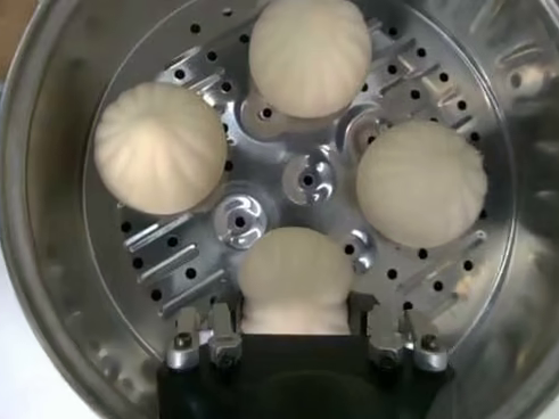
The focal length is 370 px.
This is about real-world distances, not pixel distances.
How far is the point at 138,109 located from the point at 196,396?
13.7 cm

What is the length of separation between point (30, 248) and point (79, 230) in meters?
0.051

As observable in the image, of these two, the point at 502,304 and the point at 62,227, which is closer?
the point at 62,227

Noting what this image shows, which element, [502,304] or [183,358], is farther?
[502,304]

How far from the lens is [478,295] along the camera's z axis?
0.780 ft

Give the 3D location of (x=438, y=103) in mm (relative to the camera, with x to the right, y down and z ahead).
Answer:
(106, -71, 249)

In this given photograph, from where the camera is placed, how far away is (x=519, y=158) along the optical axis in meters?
0.236

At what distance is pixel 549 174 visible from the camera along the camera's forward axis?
0.212 meters

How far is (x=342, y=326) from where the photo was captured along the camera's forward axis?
206 millimetres

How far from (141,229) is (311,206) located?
108mm

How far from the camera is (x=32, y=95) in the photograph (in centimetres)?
17.3

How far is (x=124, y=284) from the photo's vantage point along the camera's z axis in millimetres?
225

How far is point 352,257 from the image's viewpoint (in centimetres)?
23.8

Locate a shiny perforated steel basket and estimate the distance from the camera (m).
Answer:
(44, 229), 0.181 m

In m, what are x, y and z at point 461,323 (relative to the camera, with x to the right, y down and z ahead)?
(0.116, 0.073, 0.236)

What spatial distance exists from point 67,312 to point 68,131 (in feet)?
0.332

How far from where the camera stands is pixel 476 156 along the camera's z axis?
0.690ft

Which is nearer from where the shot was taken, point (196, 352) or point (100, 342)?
point (196, 352)
